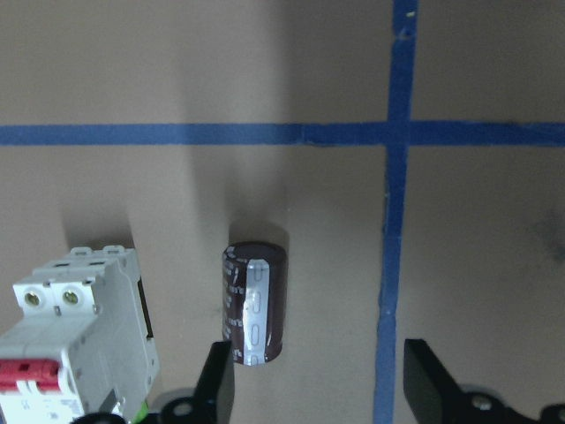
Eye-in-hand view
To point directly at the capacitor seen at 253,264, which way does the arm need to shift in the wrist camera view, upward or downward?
up
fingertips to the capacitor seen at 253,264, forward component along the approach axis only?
19 mm
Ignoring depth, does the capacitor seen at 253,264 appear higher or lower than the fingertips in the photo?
higher
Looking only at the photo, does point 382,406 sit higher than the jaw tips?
no
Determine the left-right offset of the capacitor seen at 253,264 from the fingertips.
26 mm left
